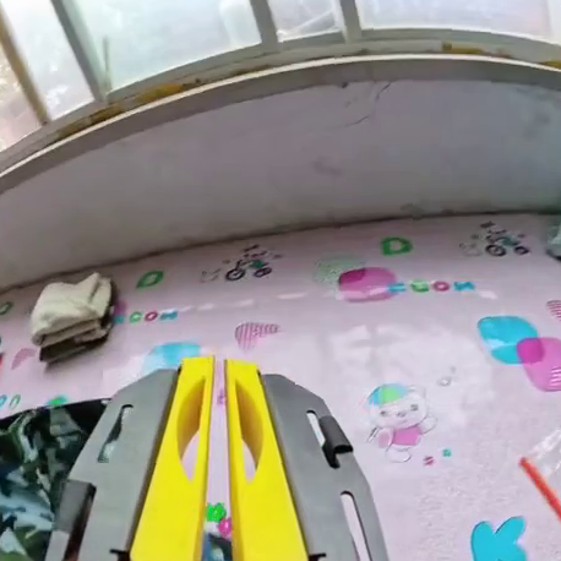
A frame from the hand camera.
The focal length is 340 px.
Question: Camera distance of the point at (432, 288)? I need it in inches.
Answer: 36

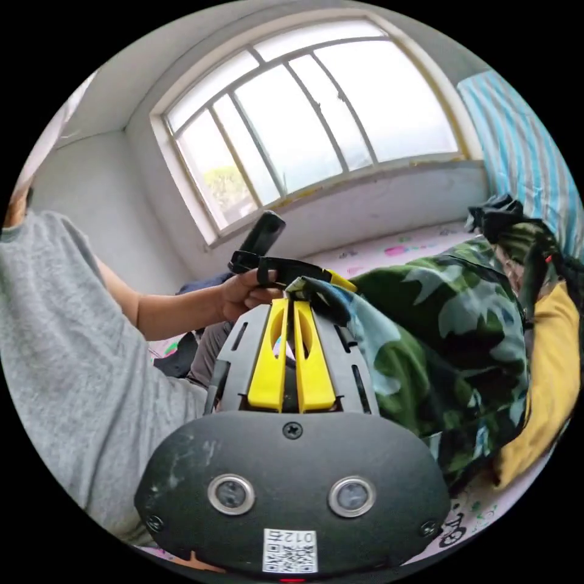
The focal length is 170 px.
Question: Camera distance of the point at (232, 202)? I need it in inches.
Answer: 73

